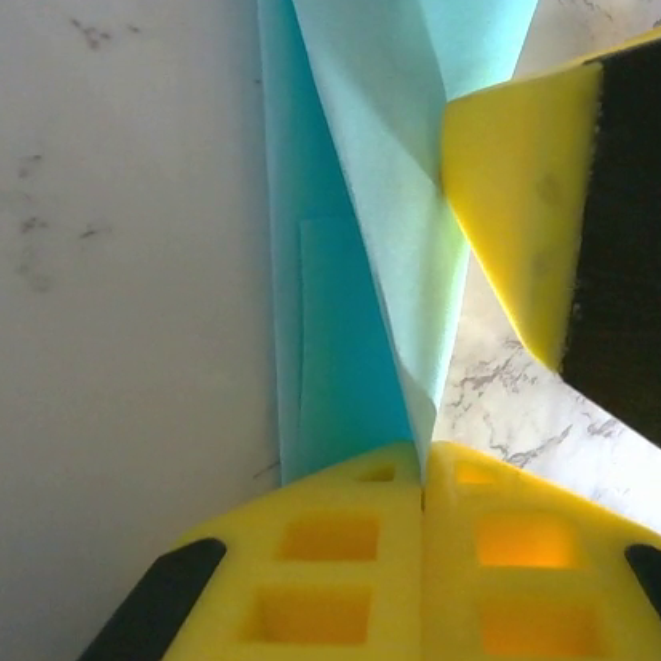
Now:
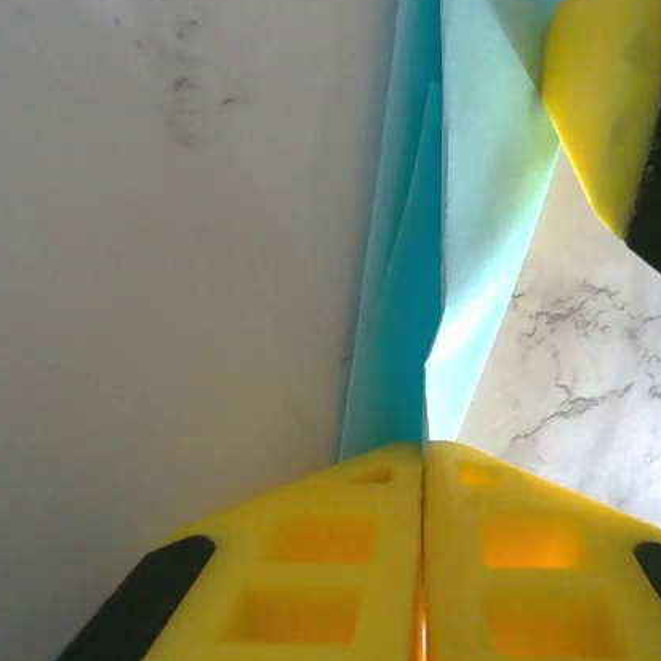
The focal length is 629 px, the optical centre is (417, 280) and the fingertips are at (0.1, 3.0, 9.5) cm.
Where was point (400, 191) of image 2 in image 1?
[301, 291]
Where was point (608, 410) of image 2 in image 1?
[549, 458]
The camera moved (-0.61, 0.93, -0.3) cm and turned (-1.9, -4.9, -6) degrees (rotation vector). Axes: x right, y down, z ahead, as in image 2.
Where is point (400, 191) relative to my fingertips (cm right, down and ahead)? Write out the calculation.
Match in image 1: (301, 291)
Lens distortion: small
With the camera's turn undone = (301, 291) rotated by (1.9, 4.9, 6) degrees = (356, 261)
Disparity in y = 261 - 191 = 70 px
Pixels from centre = 261 - 280 = -19 px
Depth = (focal length * move down - pixels from centre * move ahead) / disparity = (629 * 0.93 - (-19) * (-0.3)) / 70 = (584.97 - 5.7) / 70 = 579.27 / 70 = 8.3 cm
Right of the camera = (x - centre x) * depth / focal length = (400 - 417) * 8.3 / 629 = -0.2 cm
Down from the camera = (y - centre y) * depth / focal length = (191 - 280) * 8.3 / 629 = -1.2 cm
From the fingertips = (right, down, depth) - fingertips = (-0.2, -1.2, 8.3) - (0.1, 3.0, 9.5) = (-0.3, -4.2, -1.2) cm
Would the fingertips close on that exact spot? no
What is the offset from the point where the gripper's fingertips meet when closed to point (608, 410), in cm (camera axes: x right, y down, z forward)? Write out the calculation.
Match in image 1: (549, 458)
Lens distortion: small
With the camera's turn undone = (549, 458) rotated by (1.9, 4.9, 6) degrees = (586, 455)
Disparity in y = 455 - 410 = 45 px
Pixels from centre = 455 - 280 = 175 px
Depth = (focal length * move down - pixels from centre * move ahead) / disparity = (629 * 0.93 - 175 * (-0.3)) / 45 = (584.97 - (-52.5)) / 45 = 637.47 / 45 = 14.2 cm
Right of the camera = (x - centre x) * depth / focal length = (608 - 417) * 14.2 / 629 = 4.3 cm
Down from the camera = (y - centre y) * depth / focal length = (410 - 280) * 14.2 / 629 = 2.9 cm
From the fingertips = (right, down, depth) - fingertips = (4.3, 2.9, 14.2) - (0.1, 3.0, 9.5) = (4.2, -0.1, 4.7) cm
Would the fingertips close on that exact spot? no
